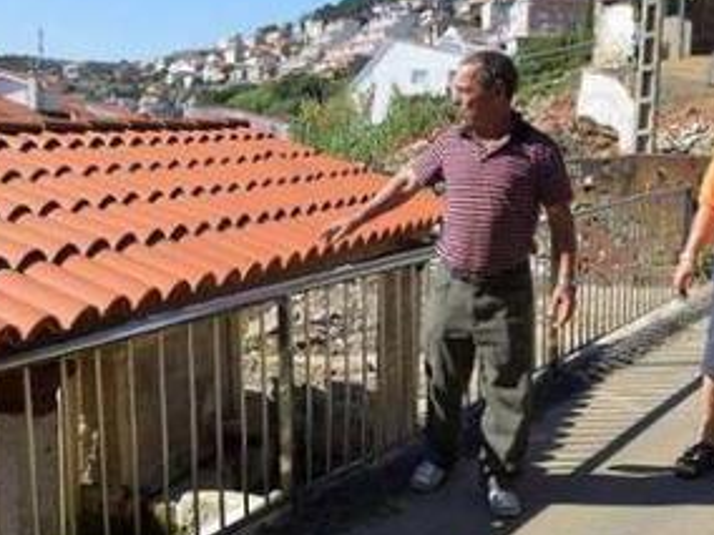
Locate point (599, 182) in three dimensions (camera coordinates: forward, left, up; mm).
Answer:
(11941, -2559, 897)

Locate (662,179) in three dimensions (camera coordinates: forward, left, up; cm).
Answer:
(1135, -306, 88)

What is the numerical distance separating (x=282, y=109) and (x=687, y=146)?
52.8m

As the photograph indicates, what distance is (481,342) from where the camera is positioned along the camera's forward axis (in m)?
4.28

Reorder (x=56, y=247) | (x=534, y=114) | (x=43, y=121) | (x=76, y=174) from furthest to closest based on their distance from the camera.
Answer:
(x=534, y=114), (x=43, y=121), (x=76, y=174), (x=56, y=247)

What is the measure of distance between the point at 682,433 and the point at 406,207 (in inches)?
71.4

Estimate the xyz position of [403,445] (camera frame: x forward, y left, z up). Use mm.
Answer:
(5150, -211, -834)

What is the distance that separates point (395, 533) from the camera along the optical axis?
13.7 ft

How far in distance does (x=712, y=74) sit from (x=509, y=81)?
895 inches

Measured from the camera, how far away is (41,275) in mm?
3507

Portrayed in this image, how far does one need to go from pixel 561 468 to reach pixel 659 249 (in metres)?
4.51

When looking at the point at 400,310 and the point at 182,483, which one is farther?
the point at 182,483

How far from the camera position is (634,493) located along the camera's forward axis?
4589mm

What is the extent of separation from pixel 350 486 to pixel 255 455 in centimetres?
235

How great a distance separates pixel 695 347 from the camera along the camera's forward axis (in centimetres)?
723

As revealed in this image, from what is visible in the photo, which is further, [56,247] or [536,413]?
[536,413]

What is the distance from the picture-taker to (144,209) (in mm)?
4604

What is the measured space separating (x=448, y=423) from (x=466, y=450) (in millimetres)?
554

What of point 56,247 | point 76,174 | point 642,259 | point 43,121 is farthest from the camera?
point 642,259

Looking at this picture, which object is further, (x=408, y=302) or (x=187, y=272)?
(x=408, y=302)

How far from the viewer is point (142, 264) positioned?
12.7ft

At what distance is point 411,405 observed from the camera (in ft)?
18.2

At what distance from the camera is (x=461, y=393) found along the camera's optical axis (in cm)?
452
